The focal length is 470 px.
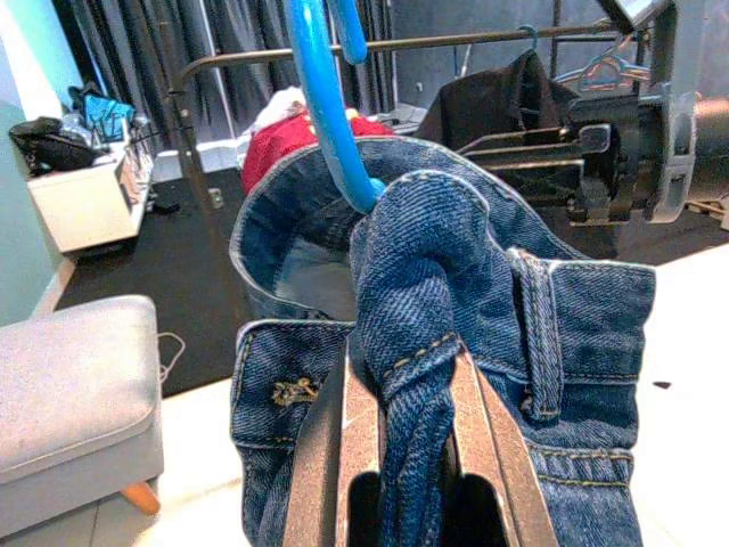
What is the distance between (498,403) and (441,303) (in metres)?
0.02

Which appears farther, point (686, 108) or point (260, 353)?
point (686, 108)

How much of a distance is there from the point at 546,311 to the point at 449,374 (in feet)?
0.19

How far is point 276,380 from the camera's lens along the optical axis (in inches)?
4.56

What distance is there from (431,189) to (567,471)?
8.0cm

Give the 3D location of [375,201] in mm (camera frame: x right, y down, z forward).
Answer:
(1, -14, 90)

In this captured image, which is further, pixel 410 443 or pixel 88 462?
pixel 88 462

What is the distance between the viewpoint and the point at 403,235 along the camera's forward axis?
0.08 meters

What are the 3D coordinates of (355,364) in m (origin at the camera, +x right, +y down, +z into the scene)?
(-0.002, 0.016, 0.081)

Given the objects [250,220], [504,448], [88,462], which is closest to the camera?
[504,448]

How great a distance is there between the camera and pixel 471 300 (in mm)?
107

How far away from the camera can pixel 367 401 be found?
0.07 m

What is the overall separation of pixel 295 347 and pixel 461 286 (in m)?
0.04

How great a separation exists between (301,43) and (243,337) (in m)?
0.07

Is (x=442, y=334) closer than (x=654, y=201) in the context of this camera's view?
Yes

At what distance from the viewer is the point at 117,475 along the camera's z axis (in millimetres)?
879

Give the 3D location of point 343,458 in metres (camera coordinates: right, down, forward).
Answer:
(-0.004, 0.027, 0.066)

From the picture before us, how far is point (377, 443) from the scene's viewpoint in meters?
0.07

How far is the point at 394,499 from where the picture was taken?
70mm

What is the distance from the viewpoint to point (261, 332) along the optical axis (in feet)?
0.38

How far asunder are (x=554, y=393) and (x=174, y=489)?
117.0 cm

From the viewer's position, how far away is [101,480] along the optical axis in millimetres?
870

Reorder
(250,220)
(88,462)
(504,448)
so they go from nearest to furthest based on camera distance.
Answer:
(504,448)
(250,220)
(88,462)
